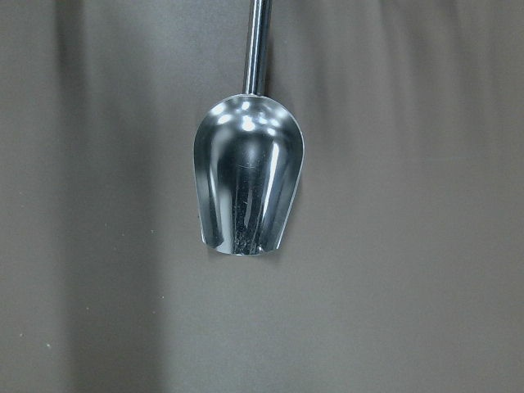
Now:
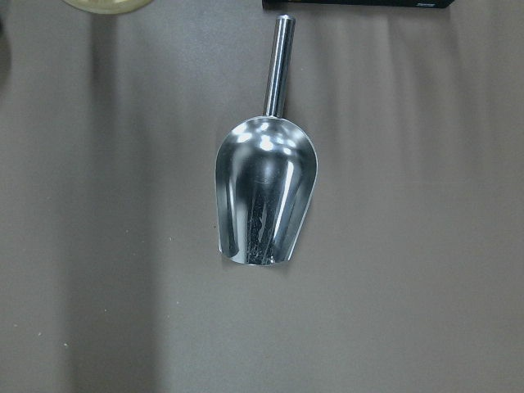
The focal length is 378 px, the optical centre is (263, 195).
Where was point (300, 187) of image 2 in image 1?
[287, 171]
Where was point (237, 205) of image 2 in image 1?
[219, 192]
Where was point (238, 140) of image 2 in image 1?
[218, 122]
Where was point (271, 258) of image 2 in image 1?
[259, 247]
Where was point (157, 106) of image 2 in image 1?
[130, 89]
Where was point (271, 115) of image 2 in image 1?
[251, 93]
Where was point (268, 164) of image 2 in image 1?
[252, 147]
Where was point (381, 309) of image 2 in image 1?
[379, 296]
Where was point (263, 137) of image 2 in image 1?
[244, 117]
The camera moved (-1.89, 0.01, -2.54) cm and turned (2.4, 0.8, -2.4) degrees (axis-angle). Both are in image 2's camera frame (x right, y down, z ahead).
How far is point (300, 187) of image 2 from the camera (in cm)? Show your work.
Match in image 1: (287, 171)
Lens distortion: small
Corrected for the turn = (287, 171) rotated by (-2.4, -0.8, 2.4) degrees = (282, 188)
Shift in x = 282 − 300 = -18 px
Pixels from centre = 282 − 263 = 19 px
Depth = (focal length × move right − pixels from centre × move ahead) / shift = (378 × (-1.89) − 19 × (-2.54)) / (-18) = (-714.42 − (-48.26)) / (-18) = -666.16 / (-18) = 37.0 cm
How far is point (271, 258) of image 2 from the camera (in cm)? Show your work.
Match in image 1: (259, 247)
Lens distortion: small
Corrected for the turn = (259, 247) rotated by (-2.4, -0.8, 2.4) degrees = (251, 263)
Shift in x = 251 − 271 = -20 px
Pixels from centre = 251 − 263 = -12 px
Depth = (focal length × move right − pixels from centre × move ahead) / shift = (378 × (-1.89) − (-12) × (-2.54)) / (-20) = (-714.42 − 30.48) / (-20) = -744.9 / (-20) = 37.2 cm
